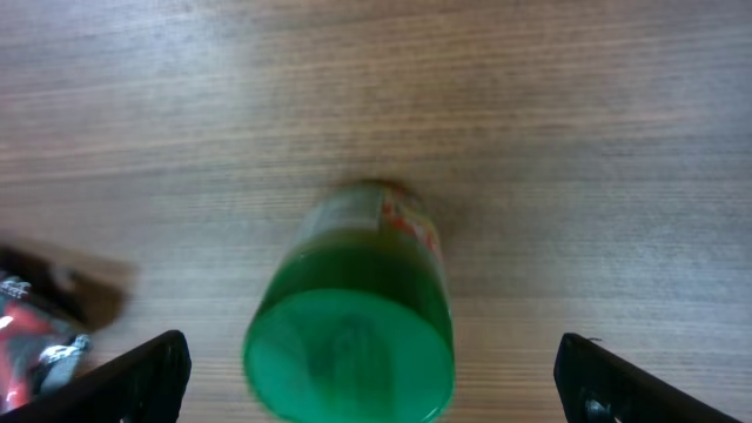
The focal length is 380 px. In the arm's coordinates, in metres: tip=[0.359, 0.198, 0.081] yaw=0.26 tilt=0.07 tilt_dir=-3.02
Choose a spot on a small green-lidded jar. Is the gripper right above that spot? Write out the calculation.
Small green-lidded jar: at (348, 353)
Where the gripper would land: (372, 337)
Gap right in the image ~ -0.007 m
Gap up in the image ~ -0.005 m
Image right, in the arm's axes = (cos(yaw), sin(yaw)) = (cos(0.26), sin(0.26)) = (0.966, 0.257)
Image up, in the arm's axes = (-sin(yaw), cos(yaw)) = (-0.257, 0.966)
Move = gap right * image right + gap up * image up = -0.007 * (0.966, 0.257) + (-0.005) * (-0.257, 0.966) = (-0.005, -0.007) m
Goal = tip + move = (0.359, 0.198) + (-0.005, -0.007) = (0.354, 0.191) m
Length of the move = sqrt((-0.005)**2 + (-0.007)**2) = 0.009 m
Lined up (within 0.02 m)? 0.009 < 0.02, so yes
